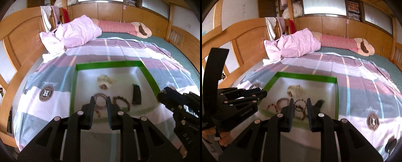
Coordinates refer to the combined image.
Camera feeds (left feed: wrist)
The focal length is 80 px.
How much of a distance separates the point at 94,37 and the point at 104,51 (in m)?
0.254

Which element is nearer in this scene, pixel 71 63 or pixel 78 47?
pixel 71 63

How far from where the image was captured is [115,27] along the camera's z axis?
2.694 ft

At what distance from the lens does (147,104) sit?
24.0 cm

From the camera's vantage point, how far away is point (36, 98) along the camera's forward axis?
25.0 centimetres

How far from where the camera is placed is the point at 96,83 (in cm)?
31.1

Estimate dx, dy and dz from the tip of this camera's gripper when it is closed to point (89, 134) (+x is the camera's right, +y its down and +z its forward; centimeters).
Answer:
(-2.9, 12.9, 5.2)

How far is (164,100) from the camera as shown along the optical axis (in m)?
0.087

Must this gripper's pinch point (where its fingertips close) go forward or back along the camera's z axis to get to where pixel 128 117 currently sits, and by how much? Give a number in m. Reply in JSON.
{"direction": "back", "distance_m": 0.062}

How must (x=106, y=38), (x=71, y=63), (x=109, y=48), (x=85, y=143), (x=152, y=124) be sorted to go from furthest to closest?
(x=106, y=38) > (x=109, y=48) > (x=71, y=63) > (x=85, y=143) > (x=152, y=124)

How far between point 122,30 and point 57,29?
2.563ft

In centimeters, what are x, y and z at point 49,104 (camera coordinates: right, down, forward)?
(-19.5, 9.9, 24.3)

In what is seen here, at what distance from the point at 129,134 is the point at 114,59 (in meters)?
0.423

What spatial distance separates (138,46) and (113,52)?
0.923ft

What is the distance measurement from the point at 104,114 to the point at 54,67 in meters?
0.348

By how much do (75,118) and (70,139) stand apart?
0.081 ft

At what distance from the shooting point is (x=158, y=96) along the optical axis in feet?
0.337

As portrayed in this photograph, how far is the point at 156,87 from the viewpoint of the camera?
0.700ft

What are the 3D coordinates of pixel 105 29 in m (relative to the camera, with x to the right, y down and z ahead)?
(0.073, -0.643, 0.831)

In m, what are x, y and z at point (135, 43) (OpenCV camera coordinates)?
(0.334, -0.345, 0.623)

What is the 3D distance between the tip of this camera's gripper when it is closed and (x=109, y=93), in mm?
154

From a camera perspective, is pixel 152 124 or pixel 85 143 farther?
pixel 85 143

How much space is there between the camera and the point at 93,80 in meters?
0.321

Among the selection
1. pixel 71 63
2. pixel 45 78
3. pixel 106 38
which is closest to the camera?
pixel 45 78

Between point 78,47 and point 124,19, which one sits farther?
point 124,19

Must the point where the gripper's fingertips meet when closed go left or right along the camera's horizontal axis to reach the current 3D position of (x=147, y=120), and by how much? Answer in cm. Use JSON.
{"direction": "right", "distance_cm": 4.7}

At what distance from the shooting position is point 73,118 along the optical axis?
0.066 m
